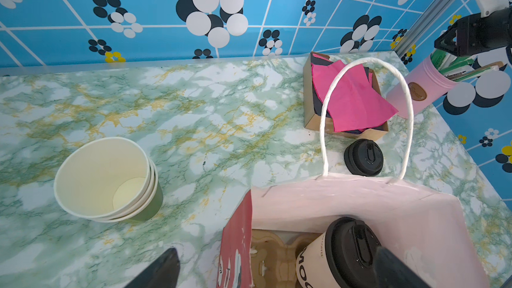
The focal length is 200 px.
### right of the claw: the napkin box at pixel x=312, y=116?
yes

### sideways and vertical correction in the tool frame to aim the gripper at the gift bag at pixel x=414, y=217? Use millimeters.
The alignment correction needed for the gift bag at pixel x=414, y=217 in the tool frame is 161 mm to the right and 88 mm down.

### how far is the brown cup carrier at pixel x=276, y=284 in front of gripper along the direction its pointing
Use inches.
5.1 in from the fingertips.

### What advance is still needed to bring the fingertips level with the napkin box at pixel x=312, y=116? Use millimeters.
Estimated 385 mm.

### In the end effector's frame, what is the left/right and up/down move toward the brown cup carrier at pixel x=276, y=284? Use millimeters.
Move the gripper 3 mm to the right and 244 mm down.

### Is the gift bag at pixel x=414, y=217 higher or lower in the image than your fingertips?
In the image, the gift bag at pixel x=414, y=217 appears higher than the fingertips.

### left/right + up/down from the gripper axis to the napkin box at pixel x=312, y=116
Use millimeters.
The in-plane displacement from the gripper axis to the napkin box at pixel x=312, y=116 amounts to 91 mm to the right and 75 mm down.

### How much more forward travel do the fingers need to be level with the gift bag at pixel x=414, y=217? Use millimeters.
Approx. 107 mm.

